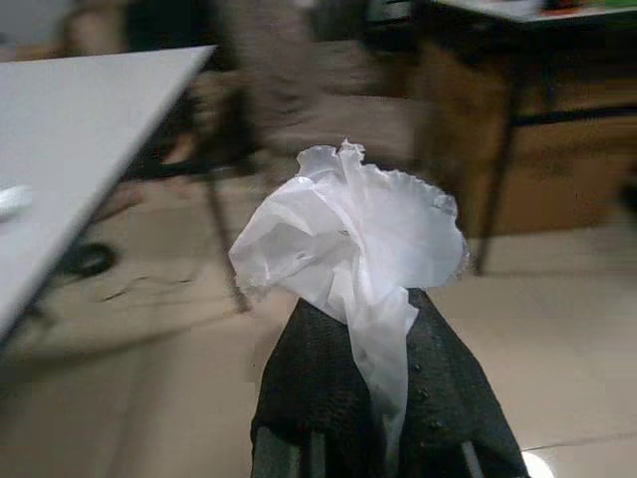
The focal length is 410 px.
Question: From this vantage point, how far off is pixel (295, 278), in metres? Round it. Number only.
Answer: 0.08

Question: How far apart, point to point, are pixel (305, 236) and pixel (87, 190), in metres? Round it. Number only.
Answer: 0.36

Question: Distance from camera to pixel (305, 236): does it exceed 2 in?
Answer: yep

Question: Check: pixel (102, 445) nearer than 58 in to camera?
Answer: yep

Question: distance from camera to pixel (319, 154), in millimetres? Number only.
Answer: 98

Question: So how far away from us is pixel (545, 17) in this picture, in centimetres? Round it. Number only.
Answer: 82

